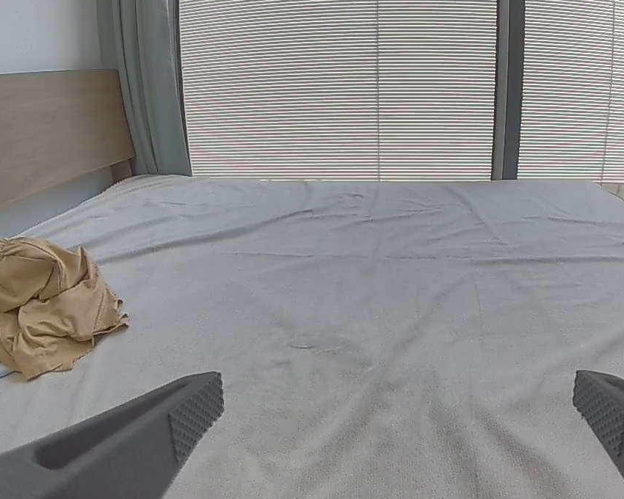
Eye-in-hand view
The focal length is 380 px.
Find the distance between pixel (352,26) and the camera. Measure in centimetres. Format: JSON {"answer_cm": 135}
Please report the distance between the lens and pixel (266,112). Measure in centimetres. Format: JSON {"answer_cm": 157}
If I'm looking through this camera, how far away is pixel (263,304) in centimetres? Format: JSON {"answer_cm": 71}
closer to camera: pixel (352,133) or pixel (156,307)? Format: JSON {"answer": "pixel (156,307)"}
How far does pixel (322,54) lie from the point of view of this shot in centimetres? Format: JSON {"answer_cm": 142}
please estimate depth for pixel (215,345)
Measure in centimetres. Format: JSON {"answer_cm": 61}
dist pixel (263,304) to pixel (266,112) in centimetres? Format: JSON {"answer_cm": 110}
